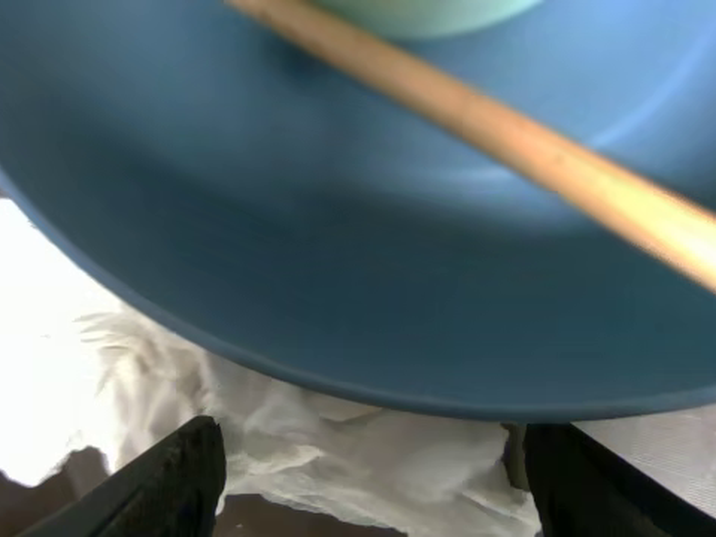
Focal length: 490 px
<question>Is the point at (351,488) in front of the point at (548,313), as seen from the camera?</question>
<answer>no</answer>
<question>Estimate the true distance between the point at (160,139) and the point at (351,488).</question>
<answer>0.081m</answer>
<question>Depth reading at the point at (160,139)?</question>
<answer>0.100m</answer>
